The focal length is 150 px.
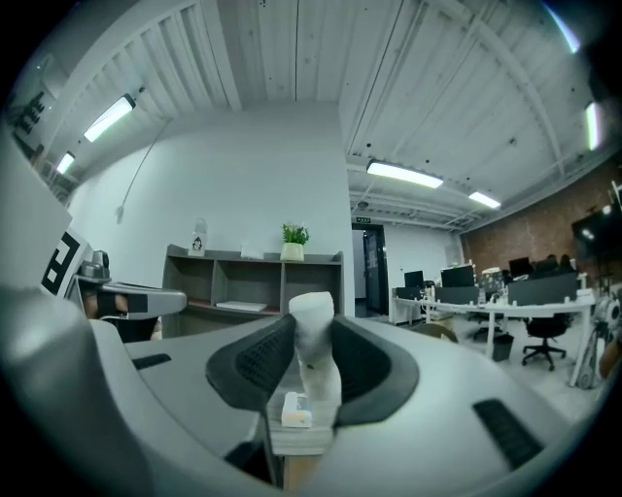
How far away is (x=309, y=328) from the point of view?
9.9 cm

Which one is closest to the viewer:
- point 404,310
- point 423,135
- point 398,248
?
point 423,135

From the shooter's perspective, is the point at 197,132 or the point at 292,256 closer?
the point at 292,256

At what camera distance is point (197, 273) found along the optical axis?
649 millimetres

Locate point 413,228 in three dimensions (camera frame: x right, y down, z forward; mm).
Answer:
(2677, -480, 3465)

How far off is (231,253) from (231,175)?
505 millimetres

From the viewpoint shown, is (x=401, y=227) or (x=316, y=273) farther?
(x=401, y=227)

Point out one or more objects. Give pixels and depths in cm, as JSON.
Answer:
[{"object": "plant pot", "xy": [293, 249], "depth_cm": 59.6}]

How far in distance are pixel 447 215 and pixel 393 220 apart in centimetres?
140.2

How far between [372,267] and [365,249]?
1.702 feet

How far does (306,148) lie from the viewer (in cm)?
88.4

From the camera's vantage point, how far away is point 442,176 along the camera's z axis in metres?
1.84

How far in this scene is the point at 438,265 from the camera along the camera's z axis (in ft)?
10.62

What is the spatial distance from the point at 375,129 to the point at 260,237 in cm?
174.4

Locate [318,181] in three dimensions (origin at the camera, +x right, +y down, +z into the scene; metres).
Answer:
(0.029, -0.388, 0.824)

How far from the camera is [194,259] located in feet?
1.93

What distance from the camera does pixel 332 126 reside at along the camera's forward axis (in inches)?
38.16

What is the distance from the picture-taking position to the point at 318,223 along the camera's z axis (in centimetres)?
76.2
